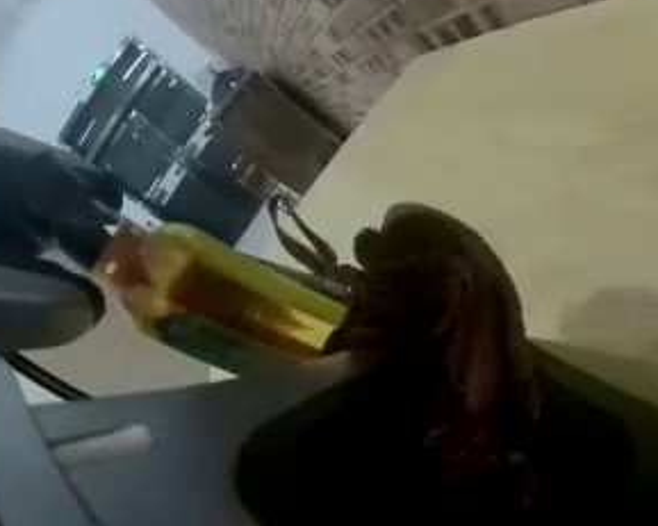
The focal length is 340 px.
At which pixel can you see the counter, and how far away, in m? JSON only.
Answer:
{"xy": [638, 135], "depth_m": 0.118}

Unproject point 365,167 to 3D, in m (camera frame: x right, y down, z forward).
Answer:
(0.043, -0.122, 0.443)

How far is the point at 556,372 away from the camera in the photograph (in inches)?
2.69

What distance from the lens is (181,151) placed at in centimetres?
513.6

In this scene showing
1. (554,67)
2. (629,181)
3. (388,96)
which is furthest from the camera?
(388,96)

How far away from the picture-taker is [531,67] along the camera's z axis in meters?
0.228

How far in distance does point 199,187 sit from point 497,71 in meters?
5.420

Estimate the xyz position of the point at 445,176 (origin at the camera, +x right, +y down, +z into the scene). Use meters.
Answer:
(0.092, -0.070, 0.267)

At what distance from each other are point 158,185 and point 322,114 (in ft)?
13.368

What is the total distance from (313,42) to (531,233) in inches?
40.14

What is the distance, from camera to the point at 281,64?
1629 millimetres

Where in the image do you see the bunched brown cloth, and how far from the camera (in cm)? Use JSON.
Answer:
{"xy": [436, 294], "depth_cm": 9.6}

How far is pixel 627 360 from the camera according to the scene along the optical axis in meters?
0.098

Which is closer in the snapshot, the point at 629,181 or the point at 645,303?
the point at 645,303

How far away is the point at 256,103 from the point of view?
6.176ft

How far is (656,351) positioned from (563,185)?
105 mm

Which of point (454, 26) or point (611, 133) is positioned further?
point (454, 26)

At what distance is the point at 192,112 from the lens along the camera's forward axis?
16.326 feet

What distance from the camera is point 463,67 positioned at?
1.154 feet
